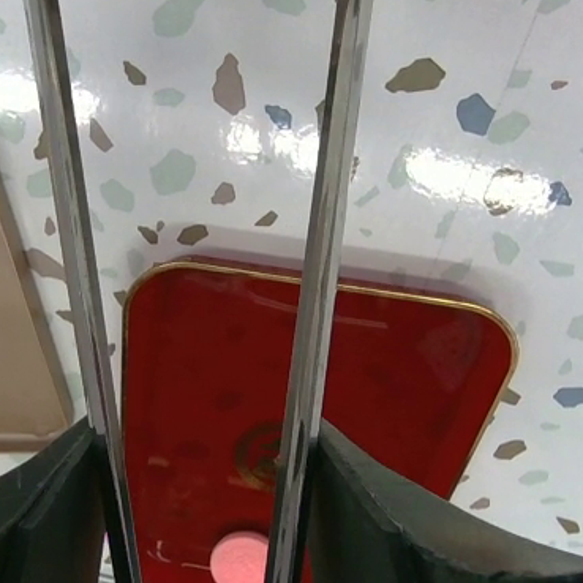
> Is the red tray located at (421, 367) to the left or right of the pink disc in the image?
right
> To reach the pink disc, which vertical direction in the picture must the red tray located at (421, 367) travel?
down
